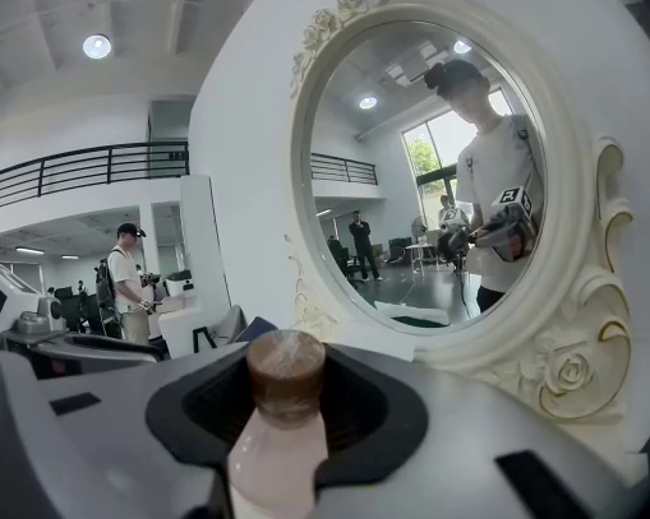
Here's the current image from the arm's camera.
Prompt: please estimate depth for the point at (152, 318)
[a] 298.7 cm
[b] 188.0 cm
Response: b

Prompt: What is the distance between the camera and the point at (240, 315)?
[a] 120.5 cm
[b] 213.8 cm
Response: a

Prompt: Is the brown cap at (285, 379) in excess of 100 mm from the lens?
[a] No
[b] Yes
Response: a

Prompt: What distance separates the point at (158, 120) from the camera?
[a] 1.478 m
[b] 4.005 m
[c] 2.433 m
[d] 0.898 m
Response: c

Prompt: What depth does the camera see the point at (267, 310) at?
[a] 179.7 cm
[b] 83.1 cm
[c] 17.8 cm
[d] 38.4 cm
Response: b

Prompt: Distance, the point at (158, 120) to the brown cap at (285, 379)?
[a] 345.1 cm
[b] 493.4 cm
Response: b

